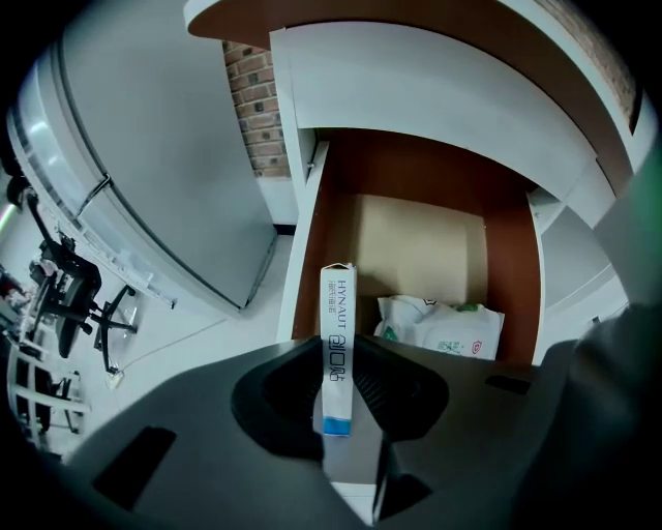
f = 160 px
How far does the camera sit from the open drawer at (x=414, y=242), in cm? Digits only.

22.1

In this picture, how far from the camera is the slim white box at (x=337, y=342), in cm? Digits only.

9.5

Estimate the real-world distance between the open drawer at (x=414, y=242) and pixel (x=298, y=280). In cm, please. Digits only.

18.5

